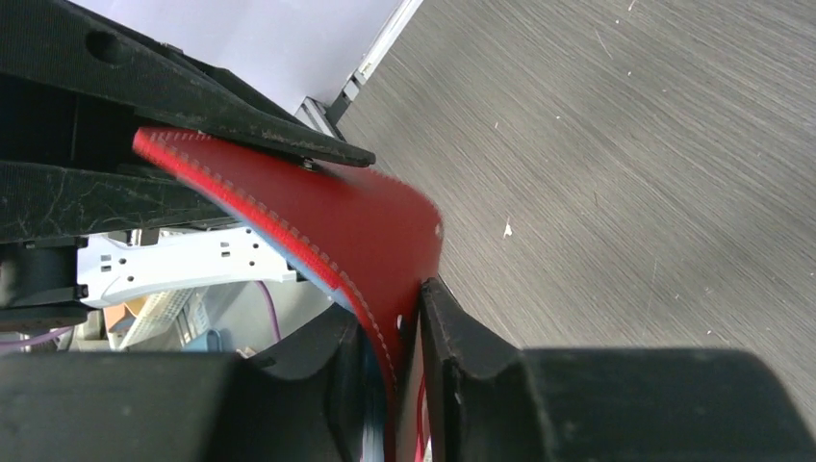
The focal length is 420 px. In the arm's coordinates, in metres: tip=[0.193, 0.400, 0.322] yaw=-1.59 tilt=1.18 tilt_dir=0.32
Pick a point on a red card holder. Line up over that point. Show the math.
Red card holder: at (346, 218)
Where the gripper would land: (603, 303)
Gap right in the picture ≈ 0.013 m, ignoring height (the point only appears left of the landing spot because of the viewpoint)
Gap up in the picture ≈ 0.016 m
Picture right, in the arm's axes = (cos(yaw), sin(yaw)) = (cos(-1.59), sin(-1.59)) = (-0.019, -1.000)
Picture up, in the arm's axes = (-sin(yaw), cos(yaw)) = (1.000, -0.019)
Move = gap right × picture right + gap up × picture up = 0.013 × (-0.019, -1.000) + 0.016 × (1.000, -0.019) = (0.016, -0.013) m
Goal = tip + move = (0.193, 0.400) + (0.016, -0.013) = (0.209, 0.387) m
Length of the move = √(0.016² + (-0.013)²) = 0.021 m
Lined up before the move (within 0.02 m)? 0.021 ≥ 0.02, so no
